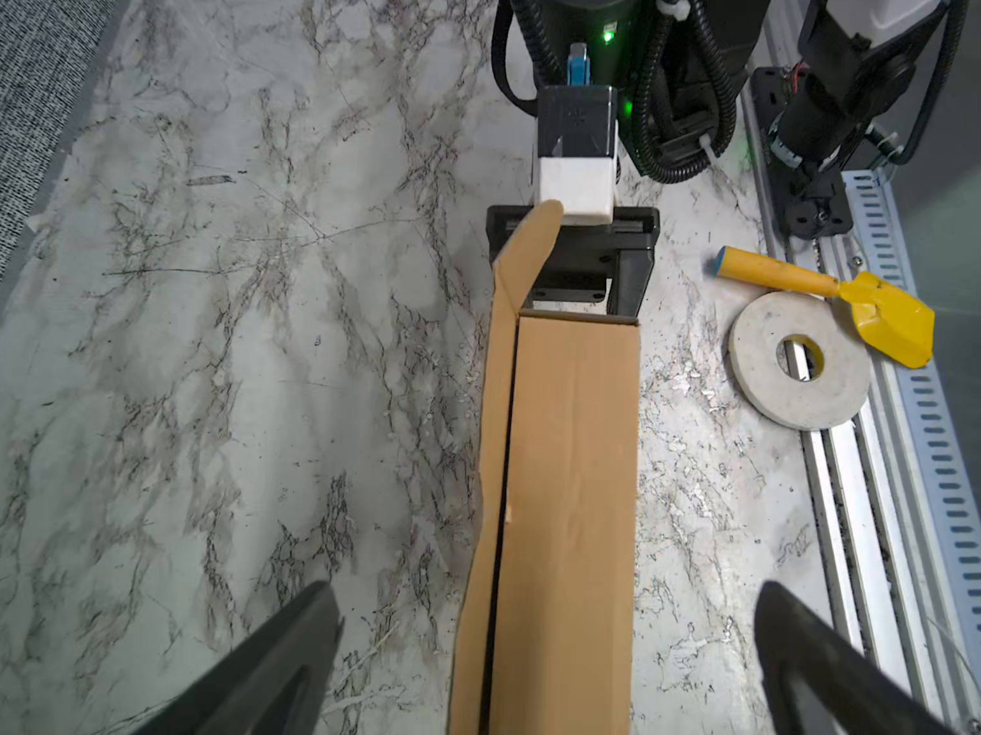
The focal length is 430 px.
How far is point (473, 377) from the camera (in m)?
0.374
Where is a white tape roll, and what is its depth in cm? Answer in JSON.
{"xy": [817, 404], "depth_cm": 36.2}
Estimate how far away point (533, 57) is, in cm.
21.3
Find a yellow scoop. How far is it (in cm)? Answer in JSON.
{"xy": [893, 319], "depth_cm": 37.2}
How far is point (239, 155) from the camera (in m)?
0.436
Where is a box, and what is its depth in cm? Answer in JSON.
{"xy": [545, 619], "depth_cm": 14.8}
